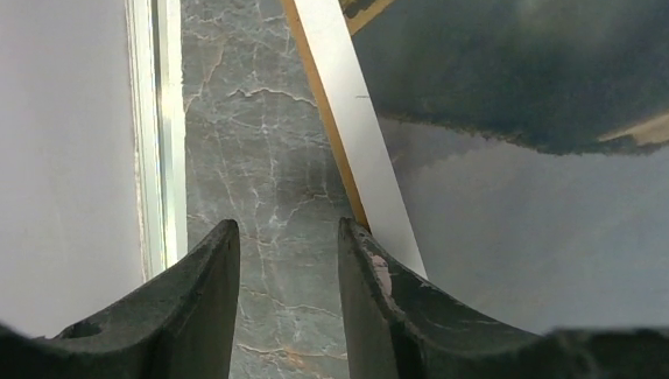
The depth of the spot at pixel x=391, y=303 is 8.8 cm.
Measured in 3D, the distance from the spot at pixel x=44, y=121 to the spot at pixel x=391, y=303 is 19.8 cm.
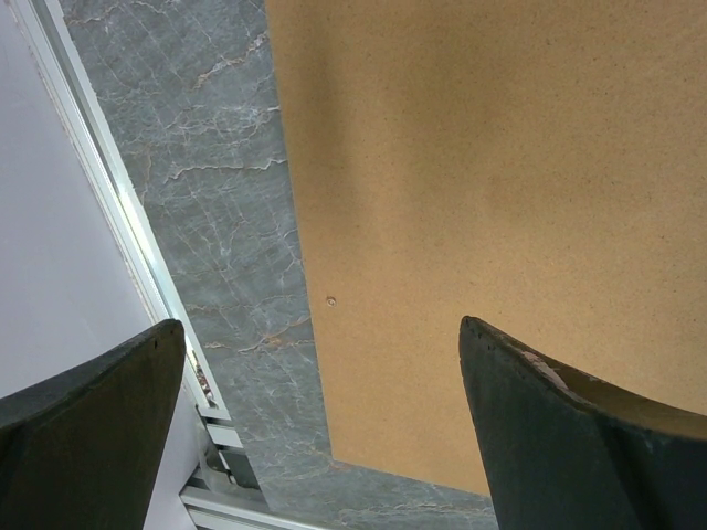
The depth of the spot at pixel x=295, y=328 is 24.9 cm.
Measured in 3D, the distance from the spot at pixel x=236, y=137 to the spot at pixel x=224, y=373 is 15.1 cm.
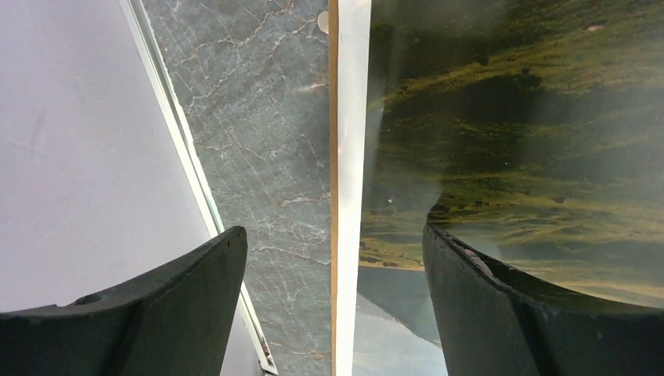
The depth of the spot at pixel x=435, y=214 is 14.9 cm.
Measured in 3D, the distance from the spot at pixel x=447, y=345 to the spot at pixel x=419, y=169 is 6.8 cm.
